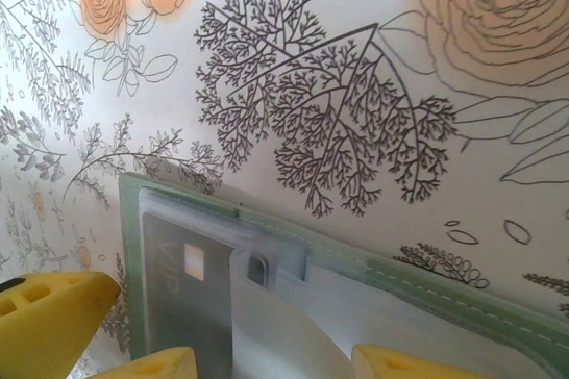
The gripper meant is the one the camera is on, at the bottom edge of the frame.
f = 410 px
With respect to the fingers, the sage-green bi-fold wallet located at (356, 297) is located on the right.
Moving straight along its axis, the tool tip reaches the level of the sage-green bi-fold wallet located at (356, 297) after 1.3 cm.
